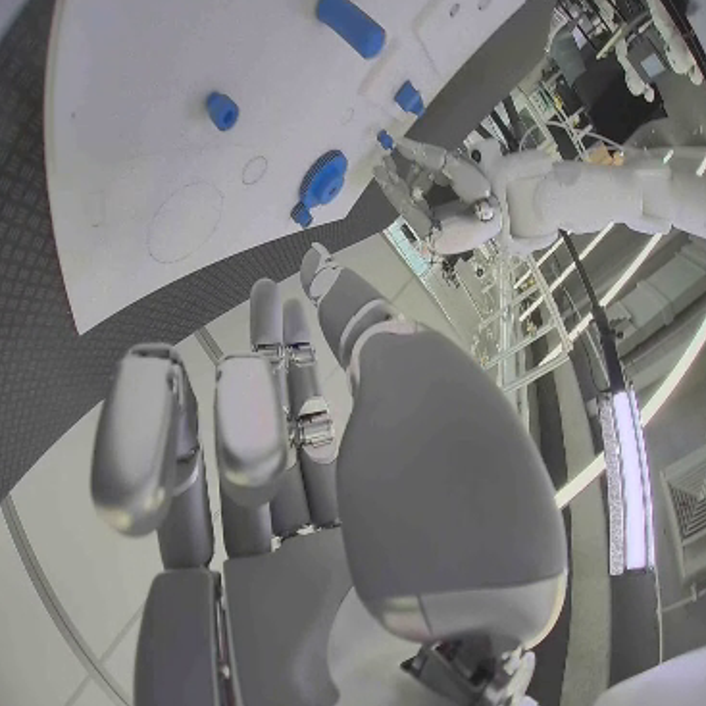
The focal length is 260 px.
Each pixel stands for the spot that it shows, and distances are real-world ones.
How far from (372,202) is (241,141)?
0.38m

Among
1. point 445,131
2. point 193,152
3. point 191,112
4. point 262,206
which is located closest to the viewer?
point 191,112

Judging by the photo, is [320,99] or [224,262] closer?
[320,99]

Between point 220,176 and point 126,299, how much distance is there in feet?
0.36

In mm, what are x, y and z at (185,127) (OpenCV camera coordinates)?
(-93, -102, 108)

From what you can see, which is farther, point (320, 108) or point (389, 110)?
point (389, 110)

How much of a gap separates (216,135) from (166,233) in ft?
0.23

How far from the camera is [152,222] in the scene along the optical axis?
13.8 centimetres

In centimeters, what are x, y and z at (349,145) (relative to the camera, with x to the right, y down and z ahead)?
(-0.5, -18.7, 25.8)

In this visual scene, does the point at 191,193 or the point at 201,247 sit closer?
the point at 191,193

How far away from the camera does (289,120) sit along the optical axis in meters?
0.17

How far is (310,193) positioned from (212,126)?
0.14 metres

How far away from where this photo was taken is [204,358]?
1.02 m

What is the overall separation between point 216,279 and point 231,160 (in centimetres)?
13.5

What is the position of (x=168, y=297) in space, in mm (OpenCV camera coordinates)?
(-179, -46, 214)

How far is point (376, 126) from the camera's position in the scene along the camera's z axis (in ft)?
0.84

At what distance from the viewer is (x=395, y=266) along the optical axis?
1238mm

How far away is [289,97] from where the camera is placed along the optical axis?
5.80 inches

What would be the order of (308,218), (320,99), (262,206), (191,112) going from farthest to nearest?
(308,218)
(262,206)
(320,99)
(191,112)

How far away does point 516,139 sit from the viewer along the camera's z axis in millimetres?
600

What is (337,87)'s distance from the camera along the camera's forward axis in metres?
0.17

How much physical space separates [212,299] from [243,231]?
92mm

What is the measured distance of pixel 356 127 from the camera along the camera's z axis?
23.7cm
